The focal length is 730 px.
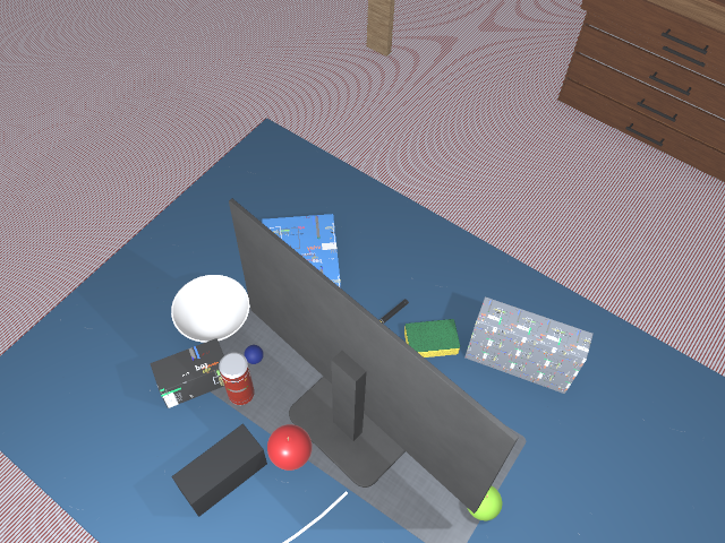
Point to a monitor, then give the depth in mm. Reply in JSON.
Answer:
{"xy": [367, 378], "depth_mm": 1200}

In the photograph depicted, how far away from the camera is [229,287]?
1.556 m

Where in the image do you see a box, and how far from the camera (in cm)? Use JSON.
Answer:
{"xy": [189, 373], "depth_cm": 138.7}

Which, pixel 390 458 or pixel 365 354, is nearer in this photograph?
pixel 365 354

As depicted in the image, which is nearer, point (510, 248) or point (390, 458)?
point (390, 458)

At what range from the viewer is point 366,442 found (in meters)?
1.394

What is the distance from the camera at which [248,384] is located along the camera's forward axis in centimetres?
138.4

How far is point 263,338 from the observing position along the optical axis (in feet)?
4.991

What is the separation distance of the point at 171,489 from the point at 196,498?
0.113 meters

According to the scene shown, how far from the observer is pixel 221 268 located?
1.616m

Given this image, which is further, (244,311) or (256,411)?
(244,311)

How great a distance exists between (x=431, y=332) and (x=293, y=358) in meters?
0.286

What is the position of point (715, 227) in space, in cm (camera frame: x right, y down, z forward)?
(122.3, -15.1, 260.7)

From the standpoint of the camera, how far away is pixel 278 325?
1.373m

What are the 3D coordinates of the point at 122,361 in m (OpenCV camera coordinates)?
(-0.494, 0.186, 1.485)

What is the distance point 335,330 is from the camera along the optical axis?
3.834 ft

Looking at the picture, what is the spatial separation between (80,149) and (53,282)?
601 millimetres

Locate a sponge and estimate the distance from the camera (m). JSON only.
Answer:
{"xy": [433, 337], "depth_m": 1.497}

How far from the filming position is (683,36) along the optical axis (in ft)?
7.566

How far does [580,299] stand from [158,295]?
0.913m
